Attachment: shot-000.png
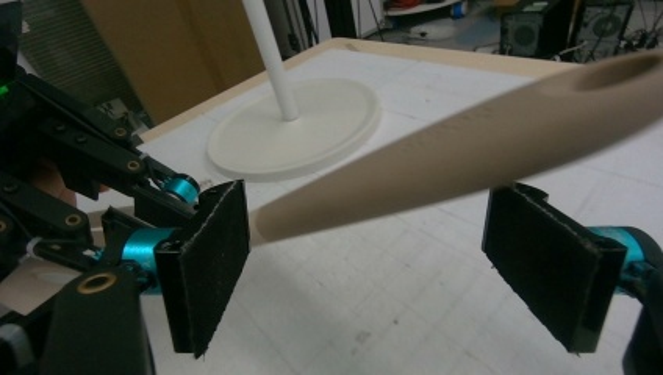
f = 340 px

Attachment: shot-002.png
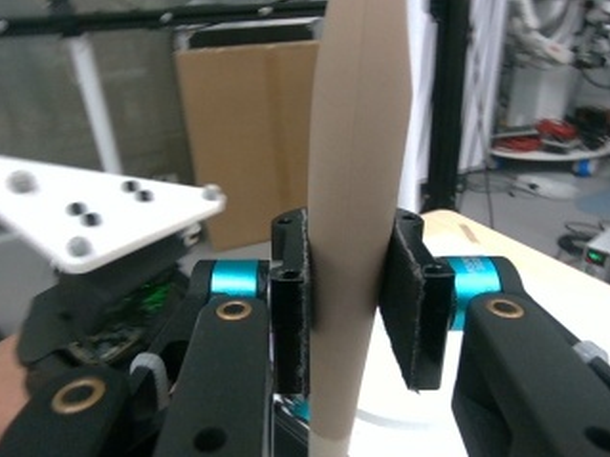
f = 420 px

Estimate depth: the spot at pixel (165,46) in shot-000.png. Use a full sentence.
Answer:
The z-distance from the camera to the spot at pixel (165,46) in shot-000.png is 1521 millimeters.
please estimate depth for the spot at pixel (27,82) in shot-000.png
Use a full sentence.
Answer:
The camera sees the spot at pixel (27,82) in shot-000.png at a depth of 159 millimeters.
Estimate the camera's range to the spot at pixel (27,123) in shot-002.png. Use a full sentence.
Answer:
The z-distance from the camera to the spot at pixel (27,123) in shot-002.png is 1909 millimeters.
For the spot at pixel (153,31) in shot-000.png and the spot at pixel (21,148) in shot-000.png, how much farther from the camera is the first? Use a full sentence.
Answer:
The difference in camera distance, the spot at pixel (153,31) in shot-000.png minus the spot at pixel (21,148) in shot-000.png, is 1319 millimeters.
